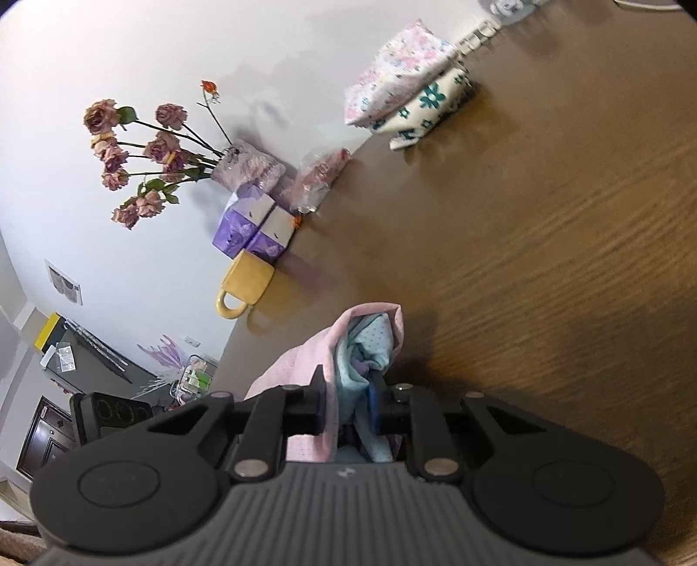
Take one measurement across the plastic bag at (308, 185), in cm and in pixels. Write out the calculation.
Real span ≈ 15.7 cm
Edge pixels: (292, 210), (332, 150)
Span in pixels = √((332 - 292)² + (210 - 150)²) = 72 px
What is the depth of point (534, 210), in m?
0.17
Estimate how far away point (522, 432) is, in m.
0.07
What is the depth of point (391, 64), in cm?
31.9
